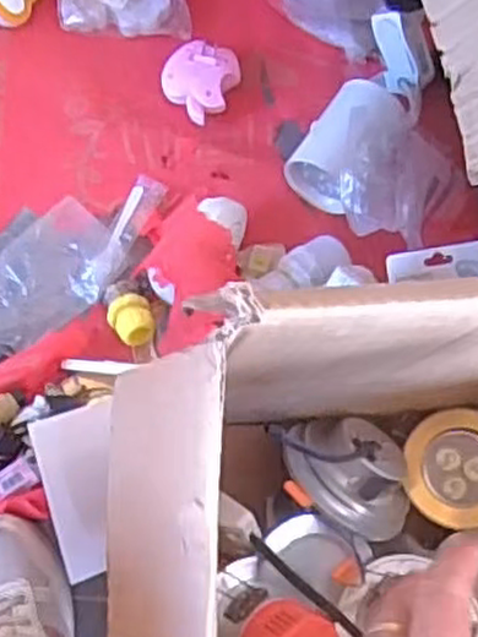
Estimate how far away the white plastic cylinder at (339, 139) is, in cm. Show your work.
Edge pixels: (388, 90), (304, 200)
True size ~ 12.8 cm
Size in pixels = sqrt((388 - 304)**2 + (200 - 90)**2) = 138 px
Focal length ~ 880 px
Depth = focal length * true size / size in pixels = 880 * 12.8 / 138 = 81.6 cm
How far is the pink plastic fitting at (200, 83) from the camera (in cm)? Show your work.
Edge pixels: (227, 48), (177, 105)
True size ~ 7.4 cm
Size in pixels = sqrt((227 - 177)**2 + (105 - 48)**2) = 76 px
Depth = focal length * true size / size in pixels = 880 * 7.4 / 76 = 85.7 cm
